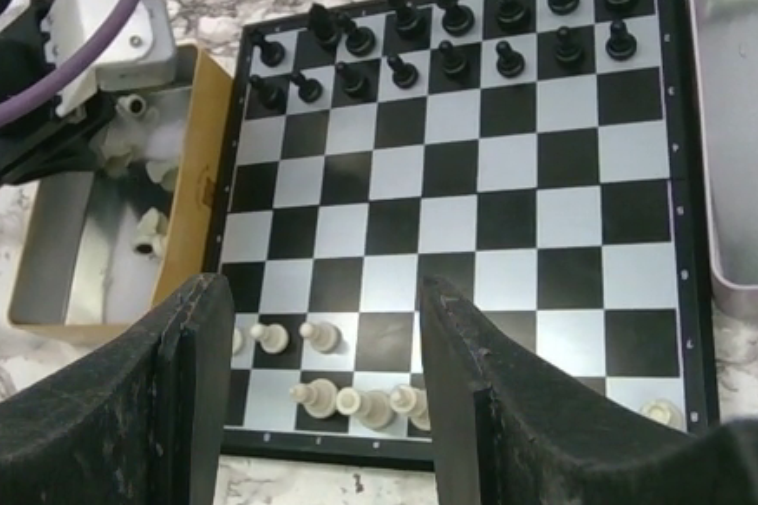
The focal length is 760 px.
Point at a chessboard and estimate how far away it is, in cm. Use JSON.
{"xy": [460, 143], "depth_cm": 41.6}
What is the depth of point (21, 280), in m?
0.477
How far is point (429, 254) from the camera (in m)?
0.399
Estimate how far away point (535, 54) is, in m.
0.417
